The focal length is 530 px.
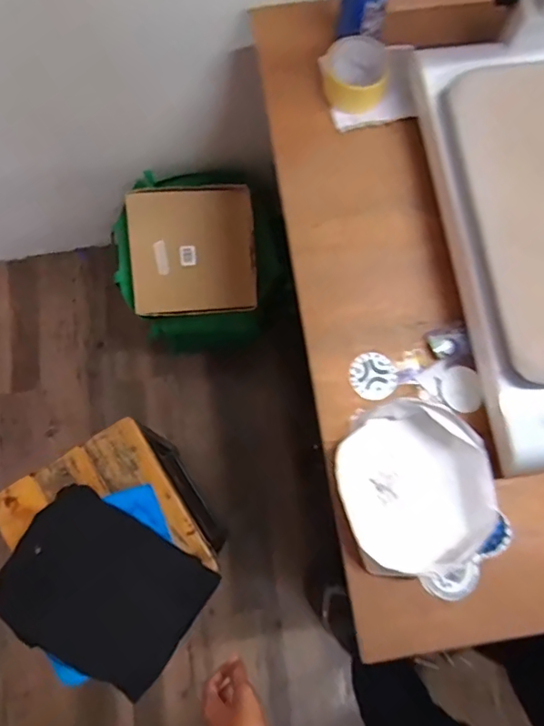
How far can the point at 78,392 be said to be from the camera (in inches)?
57.34

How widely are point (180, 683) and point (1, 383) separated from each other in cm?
89.0

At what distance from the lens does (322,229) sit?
0.721 metres

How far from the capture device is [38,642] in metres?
0.773

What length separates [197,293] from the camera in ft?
3.761

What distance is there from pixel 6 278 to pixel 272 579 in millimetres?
1097

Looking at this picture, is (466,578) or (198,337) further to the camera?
(198,337)

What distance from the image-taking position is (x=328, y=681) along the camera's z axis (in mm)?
1294

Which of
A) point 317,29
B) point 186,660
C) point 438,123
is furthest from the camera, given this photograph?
point 186,660

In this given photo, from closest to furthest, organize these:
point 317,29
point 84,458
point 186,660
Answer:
point 317,29, point 84,458, point 186,660

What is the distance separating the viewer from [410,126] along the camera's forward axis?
727 mm

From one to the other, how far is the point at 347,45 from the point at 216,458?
3.300 feet

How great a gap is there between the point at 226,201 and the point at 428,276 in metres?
0.549

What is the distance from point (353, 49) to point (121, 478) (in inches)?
28.82

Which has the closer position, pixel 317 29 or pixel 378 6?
pixel 378 6

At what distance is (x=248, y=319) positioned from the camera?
50.59 inches

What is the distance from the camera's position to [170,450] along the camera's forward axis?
1.248 metres

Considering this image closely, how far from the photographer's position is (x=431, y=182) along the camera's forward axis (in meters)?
0.702

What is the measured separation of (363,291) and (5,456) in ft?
3.692

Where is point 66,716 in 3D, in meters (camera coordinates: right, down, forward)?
(-0.488, 0.840, 1.266)

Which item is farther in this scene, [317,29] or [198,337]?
[198,337]

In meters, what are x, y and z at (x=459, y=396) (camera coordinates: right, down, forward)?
(0.231, 0.041, 0.656)

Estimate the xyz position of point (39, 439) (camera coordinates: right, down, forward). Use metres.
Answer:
(-0.614, 0.203, 1.406)
